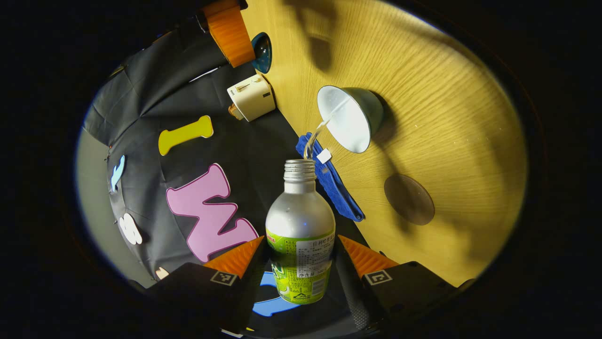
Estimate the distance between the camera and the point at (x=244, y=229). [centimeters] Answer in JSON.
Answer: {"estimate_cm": 44.6}
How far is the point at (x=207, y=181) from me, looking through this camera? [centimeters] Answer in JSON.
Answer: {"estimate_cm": 47.7}
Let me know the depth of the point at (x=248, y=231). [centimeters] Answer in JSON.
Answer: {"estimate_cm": 44.6}
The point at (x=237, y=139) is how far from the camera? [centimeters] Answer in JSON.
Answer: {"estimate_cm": 54.2}
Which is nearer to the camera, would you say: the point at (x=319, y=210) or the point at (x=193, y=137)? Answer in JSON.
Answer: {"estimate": "point at (x=319, y=210)"}
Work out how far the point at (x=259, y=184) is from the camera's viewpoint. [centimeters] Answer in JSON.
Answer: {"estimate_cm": 50.5}
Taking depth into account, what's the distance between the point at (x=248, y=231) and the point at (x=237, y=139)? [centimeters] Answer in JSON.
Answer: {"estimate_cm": 39.0}
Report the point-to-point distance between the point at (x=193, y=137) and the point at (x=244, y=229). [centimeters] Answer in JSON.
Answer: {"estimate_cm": 49.5}
